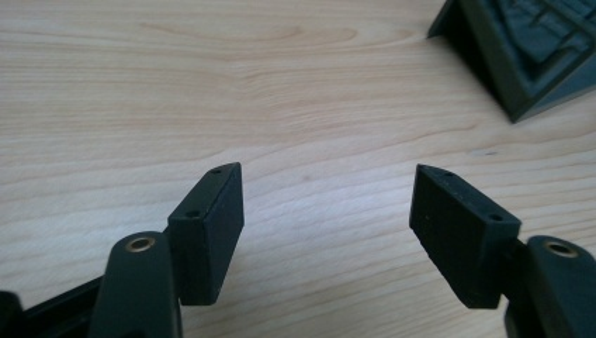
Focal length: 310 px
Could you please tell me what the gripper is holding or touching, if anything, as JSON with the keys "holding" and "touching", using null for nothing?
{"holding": null, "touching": null}
Please tell me the depth of pixel (311, 324) as seen from the camera. [centimetres] Use a full sentence.
The camera sees pixel (311, 324) at a depth of 11.5 centimeters.
Which sits closer to the camera, pixel (266, 242) or pixel (110, 85), in this frame? Use a full sentence.
Between pixel (266, 242) and pixel (110, 85), the one more in the foreground is pixel (266, 242).
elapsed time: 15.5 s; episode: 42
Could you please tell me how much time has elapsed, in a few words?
15.5 seconds
Distance of the point near (519, 57) from camera < 30 centimeters?
Yes.
Depth reading at pixel (456, 114)? [centimetres] Use a full sentence.
The distance between the lens and pixel (456, 114) is 19.7 centimeters.
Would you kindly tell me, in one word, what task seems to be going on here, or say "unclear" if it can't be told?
Unclear
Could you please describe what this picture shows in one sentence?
A black two-fingered gripper is open above a light wood-grain surface, with part of a dark, slanted-sided object visible in the upper right corner.
